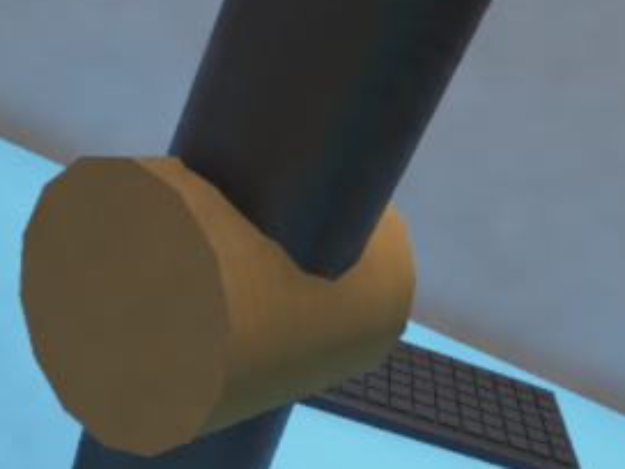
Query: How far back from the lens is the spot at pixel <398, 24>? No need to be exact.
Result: 226 mm
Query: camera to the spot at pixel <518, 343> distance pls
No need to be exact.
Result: 799 mm
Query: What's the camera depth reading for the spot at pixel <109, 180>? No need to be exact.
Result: 255 mm
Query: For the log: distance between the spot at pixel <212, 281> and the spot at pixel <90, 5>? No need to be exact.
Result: 657 mm
